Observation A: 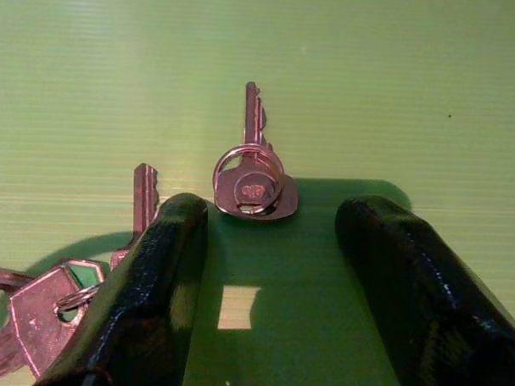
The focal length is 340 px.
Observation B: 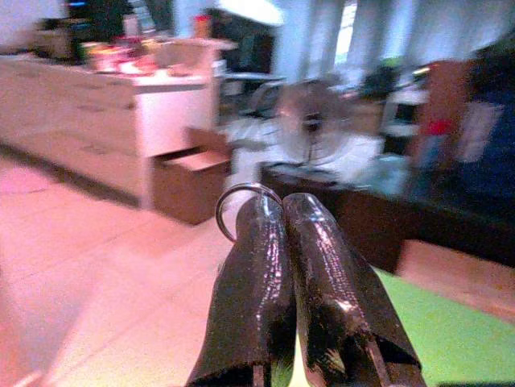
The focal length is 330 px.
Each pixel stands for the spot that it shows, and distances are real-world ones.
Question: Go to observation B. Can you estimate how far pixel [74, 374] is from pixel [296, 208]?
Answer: Straight line: 1083 mm.

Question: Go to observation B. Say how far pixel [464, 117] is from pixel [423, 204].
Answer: 361 mm or so.

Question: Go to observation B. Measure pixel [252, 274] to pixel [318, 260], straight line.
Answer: They're about 14 mm apart.

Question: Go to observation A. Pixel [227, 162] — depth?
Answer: Roughly 119 mm.

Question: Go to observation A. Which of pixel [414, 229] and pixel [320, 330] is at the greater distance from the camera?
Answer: Pixel [320, 330] lies farther out.

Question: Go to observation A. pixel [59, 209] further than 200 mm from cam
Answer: no

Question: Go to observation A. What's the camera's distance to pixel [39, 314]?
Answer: 95 mm from the camera.

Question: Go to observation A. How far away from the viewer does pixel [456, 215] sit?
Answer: Depth: 119 mm.

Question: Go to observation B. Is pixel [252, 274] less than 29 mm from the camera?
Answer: no

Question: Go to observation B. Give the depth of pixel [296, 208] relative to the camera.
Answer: Maybe 87 mm.

